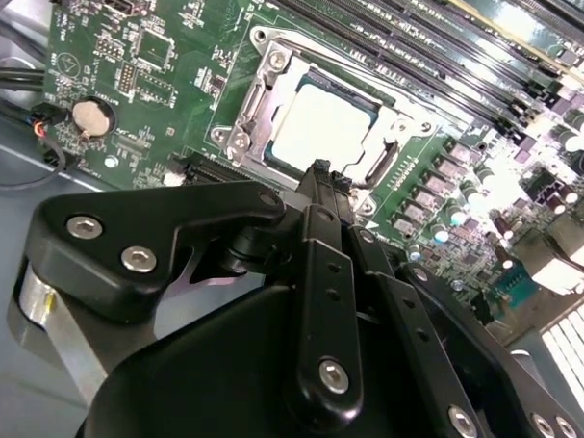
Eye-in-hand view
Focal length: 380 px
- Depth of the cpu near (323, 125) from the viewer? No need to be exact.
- 8 in.
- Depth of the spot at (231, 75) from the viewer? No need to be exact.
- 8 in.
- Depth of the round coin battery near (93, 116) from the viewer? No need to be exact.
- 8 in.
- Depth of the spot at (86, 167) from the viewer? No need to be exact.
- 9 in.
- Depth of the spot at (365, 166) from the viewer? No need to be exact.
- 8 in.
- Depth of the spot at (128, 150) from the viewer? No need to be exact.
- 9 in.
